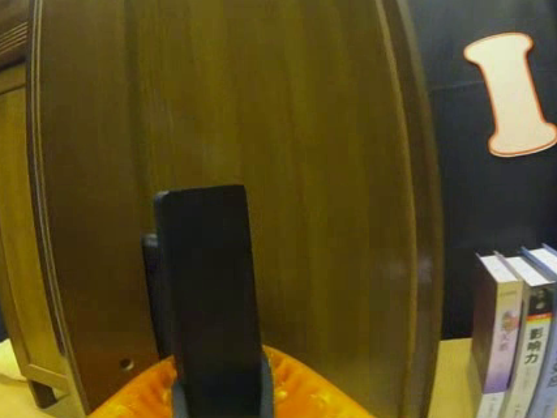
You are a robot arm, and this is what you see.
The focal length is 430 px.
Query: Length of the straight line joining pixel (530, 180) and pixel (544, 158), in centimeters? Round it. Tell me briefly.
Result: The segment joining pixel (530, 180) and pixel (544, 158) has a length of 6 cm.
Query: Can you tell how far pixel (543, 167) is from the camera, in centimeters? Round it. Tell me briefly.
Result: Pixel (543, 167) has a depth from the camera of 69 cm.
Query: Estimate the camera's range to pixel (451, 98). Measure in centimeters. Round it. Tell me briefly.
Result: Pixel (451, 98) has a depth from the camera of 74 cm.
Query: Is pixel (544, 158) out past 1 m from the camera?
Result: No
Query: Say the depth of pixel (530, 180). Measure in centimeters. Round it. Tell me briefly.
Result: The range from the camera to pixel (530, 180) is 71 cm.
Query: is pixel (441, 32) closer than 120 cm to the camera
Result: Yes
